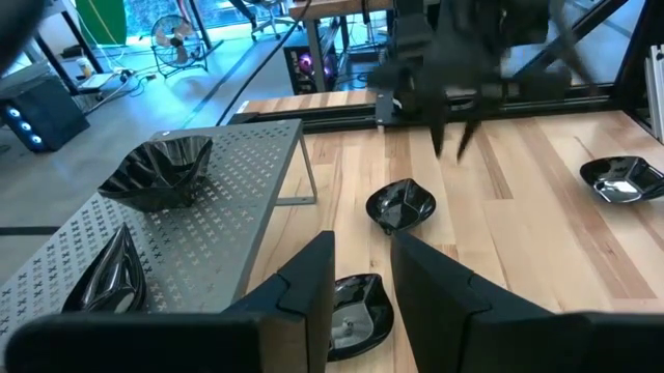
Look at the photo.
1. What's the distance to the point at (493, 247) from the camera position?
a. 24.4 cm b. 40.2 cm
b
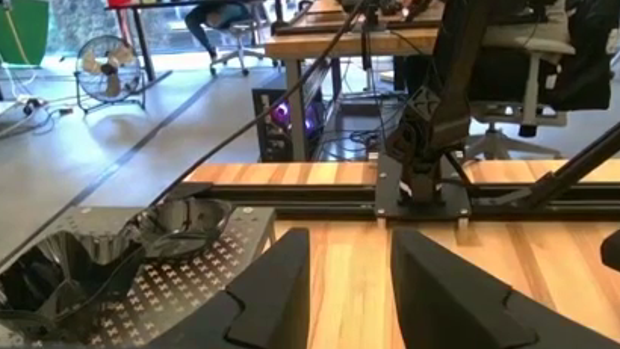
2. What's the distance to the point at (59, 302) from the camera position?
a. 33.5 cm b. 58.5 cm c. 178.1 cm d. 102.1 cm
a
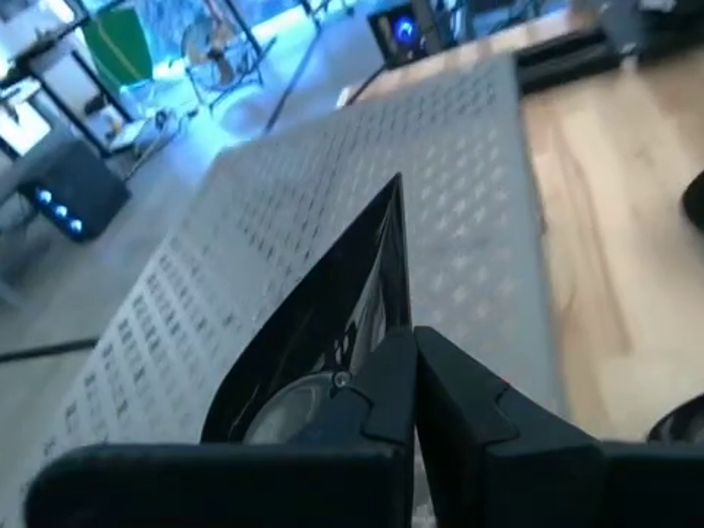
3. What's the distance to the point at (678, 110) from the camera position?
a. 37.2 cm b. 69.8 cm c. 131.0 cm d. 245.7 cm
a
